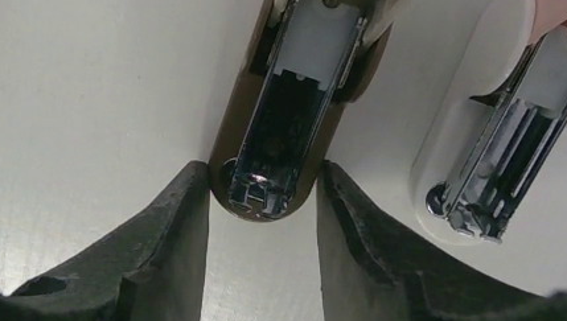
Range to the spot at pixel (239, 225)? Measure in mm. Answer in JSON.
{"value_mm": 159}
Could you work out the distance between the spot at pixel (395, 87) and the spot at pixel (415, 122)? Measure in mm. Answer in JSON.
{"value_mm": 11}
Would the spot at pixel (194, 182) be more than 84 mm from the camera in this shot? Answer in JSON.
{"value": true}
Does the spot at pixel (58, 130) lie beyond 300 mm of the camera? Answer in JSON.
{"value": false}
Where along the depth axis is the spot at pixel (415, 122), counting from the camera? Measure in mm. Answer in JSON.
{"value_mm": 148}
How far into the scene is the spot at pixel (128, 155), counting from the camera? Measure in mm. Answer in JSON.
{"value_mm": 152}
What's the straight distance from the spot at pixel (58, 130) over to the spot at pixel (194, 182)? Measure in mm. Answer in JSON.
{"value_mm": 51}
